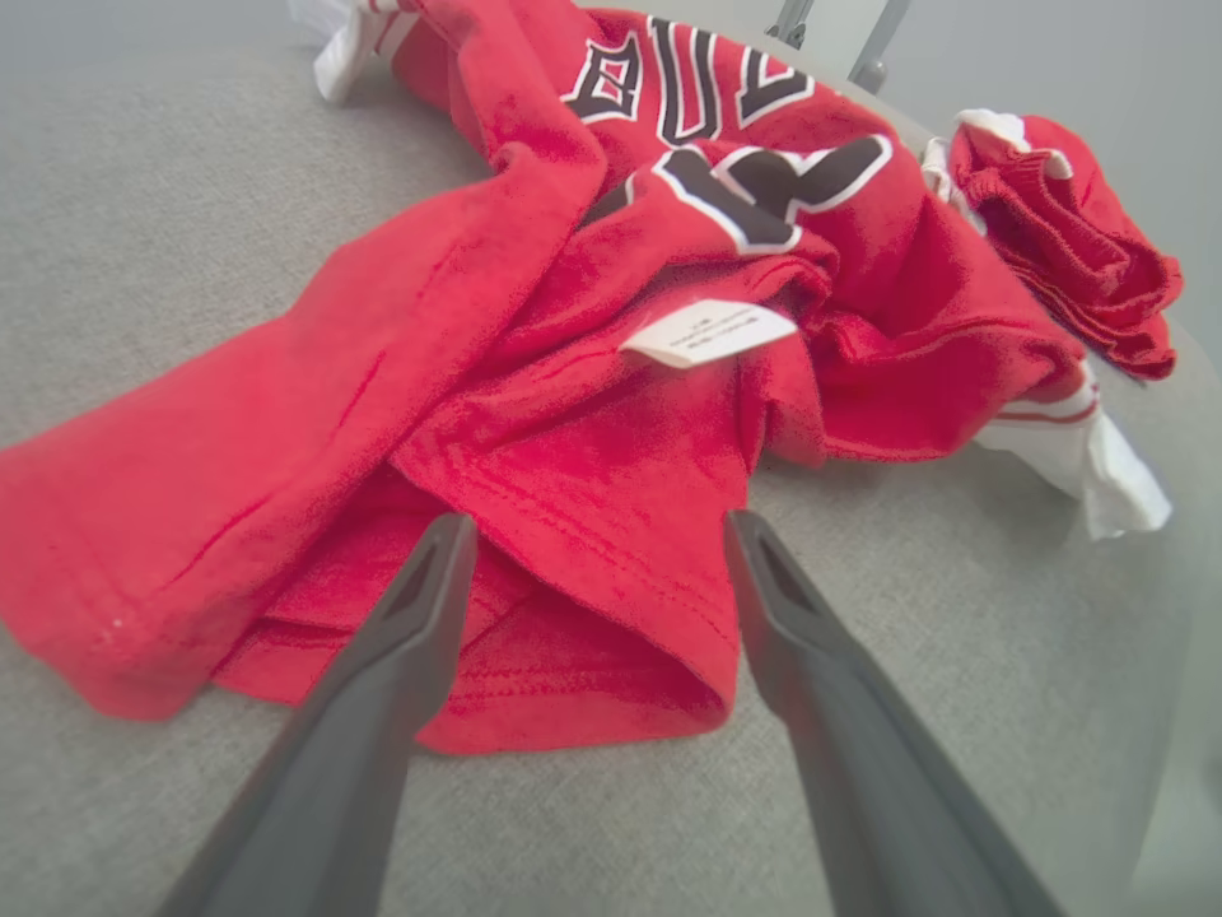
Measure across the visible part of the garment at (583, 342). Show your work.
Real span ≈ 22.9 cm
Endpoints: (152, 718), (855, 106)
Apparent span = √((855 − 152)² + (718 − 106)²) = 932 px
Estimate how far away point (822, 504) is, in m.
0.205
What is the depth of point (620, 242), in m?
0.147
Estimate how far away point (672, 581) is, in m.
0.136
